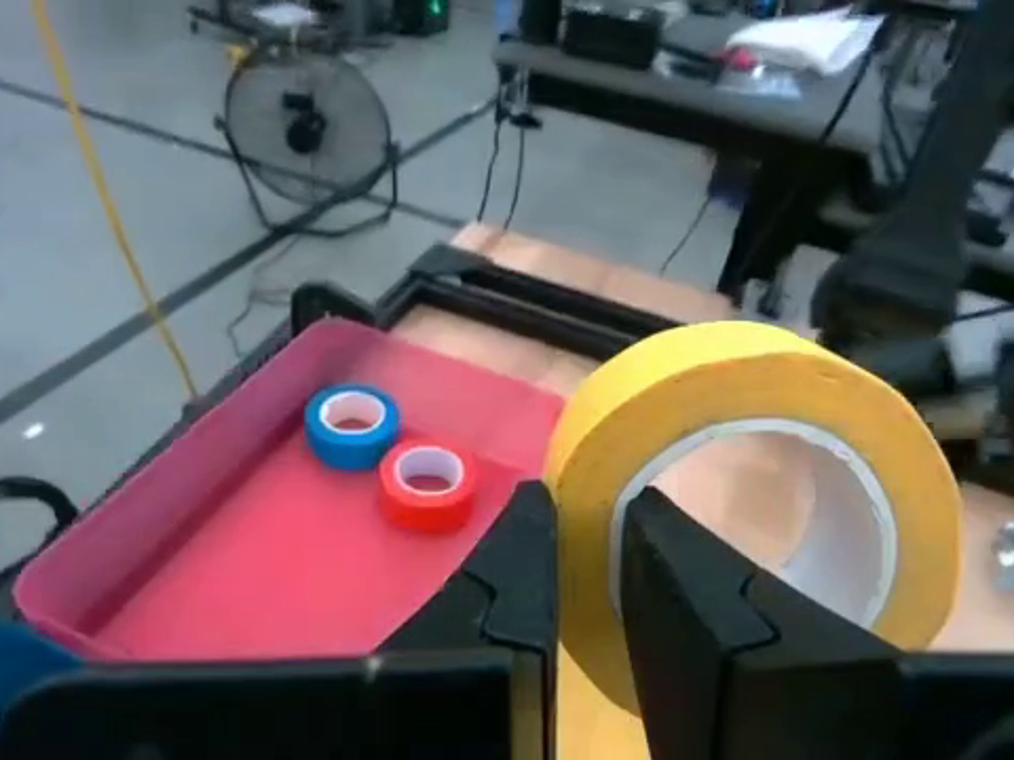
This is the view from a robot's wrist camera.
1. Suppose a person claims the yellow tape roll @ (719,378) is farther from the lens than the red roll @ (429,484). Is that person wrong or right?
wrong
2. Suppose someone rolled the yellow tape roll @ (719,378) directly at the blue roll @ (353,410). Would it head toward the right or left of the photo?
left
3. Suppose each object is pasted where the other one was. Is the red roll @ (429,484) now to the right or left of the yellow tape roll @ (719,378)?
right
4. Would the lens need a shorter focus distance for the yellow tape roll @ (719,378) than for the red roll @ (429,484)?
yes
